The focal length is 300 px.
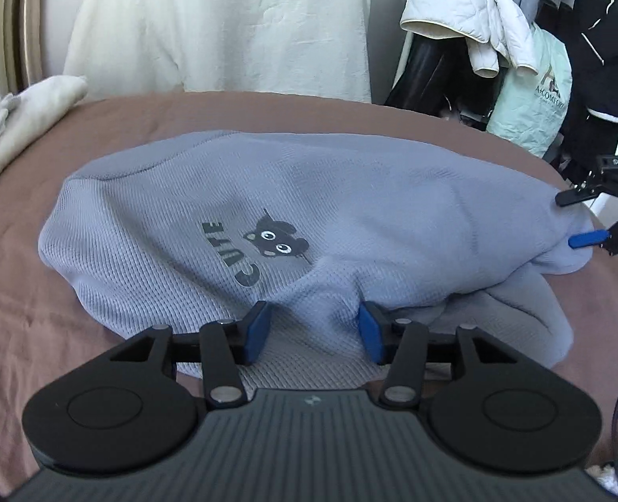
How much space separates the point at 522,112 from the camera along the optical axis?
69.4 centimetres

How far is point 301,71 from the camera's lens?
2.089 feet

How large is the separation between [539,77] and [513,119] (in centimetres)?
19.1

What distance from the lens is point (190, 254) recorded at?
15.9 cm

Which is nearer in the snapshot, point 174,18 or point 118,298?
point 118,298

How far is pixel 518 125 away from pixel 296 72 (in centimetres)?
73.2

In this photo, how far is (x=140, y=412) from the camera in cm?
5.0

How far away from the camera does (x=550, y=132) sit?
701mm

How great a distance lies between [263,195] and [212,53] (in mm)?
554

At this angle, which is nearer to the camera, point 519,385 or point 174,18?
point 519,385

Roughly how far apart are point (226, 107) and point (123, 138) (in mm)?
156

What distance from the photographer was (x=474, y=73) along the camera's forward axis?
74.4 cm

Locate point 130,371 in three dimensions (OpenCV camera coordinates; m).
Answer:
(-0.046, 0.031, 0.062)

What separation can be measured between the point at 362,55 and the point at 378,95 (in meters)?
0.286

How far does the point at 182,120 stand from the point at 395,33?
2.931ft

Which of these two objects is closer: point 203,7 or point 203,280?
point 203,280

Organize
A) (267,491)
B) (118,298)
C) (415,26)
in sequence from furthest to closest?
(415,26), (118,298), (267,491)

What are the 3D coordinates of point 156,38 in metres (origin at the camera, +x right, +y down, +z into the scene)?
(-0.364, -0.501, 0.494)

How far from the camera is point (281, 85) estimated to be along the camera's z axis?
647 mm

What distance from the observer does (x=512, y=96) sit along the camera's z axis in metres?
0.708

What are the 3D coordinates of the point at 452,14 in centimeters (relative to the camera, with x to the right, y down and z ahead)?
(37.8, -62.5, 52.1)

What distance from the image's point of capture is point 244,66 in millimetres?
594

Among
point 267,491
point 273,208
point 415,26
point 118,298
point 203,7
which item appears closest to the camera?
point 267,491
